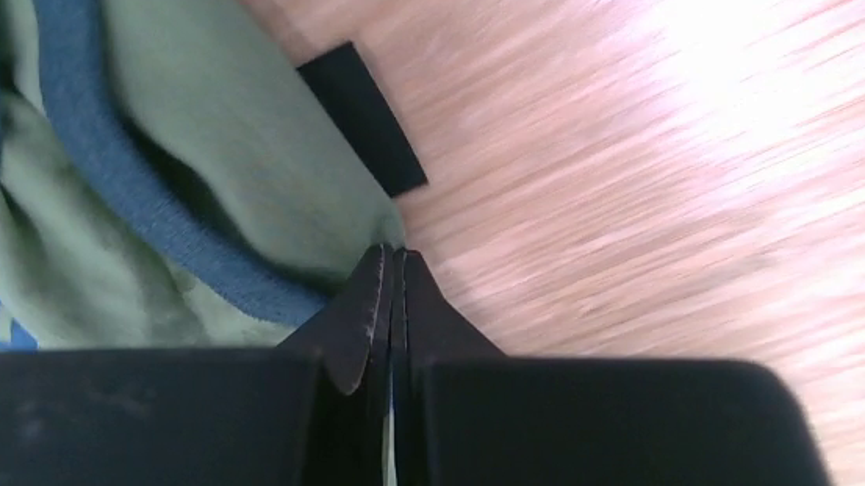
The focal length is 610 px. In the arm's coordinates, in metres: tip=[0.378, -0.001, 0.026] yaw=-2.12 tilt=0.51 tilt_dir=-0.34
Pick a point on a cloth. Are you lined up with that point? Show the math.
Cloth: at (129, 177)
Spot straight below the gripper: (398, 245)
Error right in the image: about -0.058 m
Error up in the image: about 0.023 m
Image right, in the arm's axes = (cos(yaw), sin(yaw)) = (cos(-2.12), sin(-2.12)) = (-0.522, -0.853)
Image up, in the arm's axes = (-sin(yaw), cos(yaw)) = (0.853, -0.522)
Move = error right * image right + error up * image up = -0.058 * (-0.522, -0.853) + 0.023 * (0.853, -0.522) = (0.050, 0.037) m
Goal = tip + move = (0.378, -0.001) + (0.050, 0.037) = (0.428, 0.036) m
Length of the move = sqrt(0.050^2 + 0.037^2) = 0.062 m
Lined up (within 0.02 m)? 0.062 >= 0.02, so no
